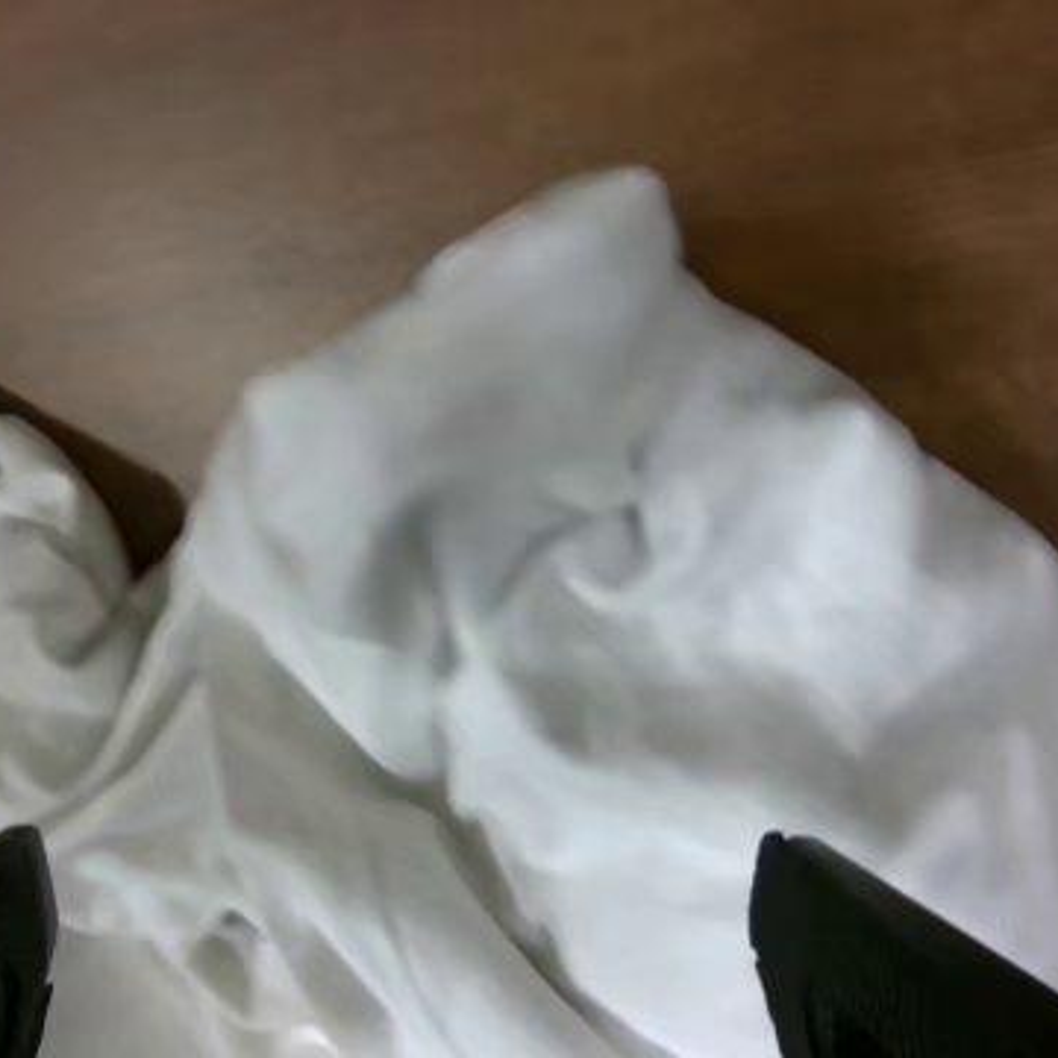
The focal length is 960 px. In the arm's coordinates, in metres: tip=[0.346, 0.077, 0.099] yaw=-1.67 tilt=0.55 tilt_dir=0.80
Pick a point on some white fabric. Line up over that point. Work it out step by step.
White fabric: pixel (586, 618)
Going straight down, the gripper lands at: (639, 674)
Offset right in the image: about -0.010 m
Offset up in the image: about 0.010 m
Image right, in the arm's axes = (cos(yaw), sin(yaw)) = (cos(-1.67), sin(-1.67)) = (-0.099, -0.995)
Image up, in the arm's axes = (-sin(yaw), cos(yaw)) = (0.995, -0.099)
Move = offset right * image right + offset up * image up = -0.010 * (-0.099, -0.995) + 0.010 * (0.995, -0.099) = (0.011, 0.009) m
Goal = tip + move = (0.346, 0.077) + (0.011, 0.009) = (0.357, 0.086) m
Distance to move = sqrt(0.011^2 + 0.009^2) = 0.014 m
Lined up before the move (within 0.02 m)? 0.014 < 0.02, so yes
